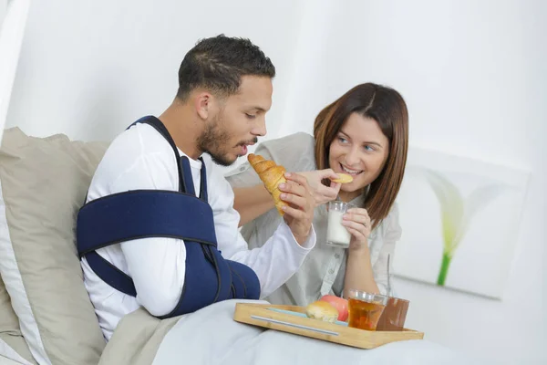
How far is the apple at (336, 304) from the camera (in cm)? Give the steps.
Opposite edges: (323, 295), (347, 320)
Real size ~ 6.7 cm
Apparent size = sqrt((347 - 323)**2 + (320 - 295)**2) = 35 px
Focal length ~ 1250 px
Depth = focal length * real size / apparent size = 1250 * 6.7 / 35 = 239.3 cm
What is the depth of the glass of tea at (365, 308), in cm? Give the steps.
Opposite edges: (367, 292), (367, 330)
Real size ~ 6.7 cm
Apparent size = 330 - 292 = 38 px
Depth = focal length * real size / apparent size = 1250 * 6.7 / 38 = 220.4 cm
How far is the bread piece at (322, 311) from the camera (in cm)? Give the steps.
Opposite edges: (305, 307), (338, 315)
Real size ~ 6.0 cm
Apparent size = sqrt((338 - 305)**2 + (315 - 307)**2) = 34 px
Depth = focal length * real size / apparent size = 1250 * 6.0 / 34 = 220.6 cm
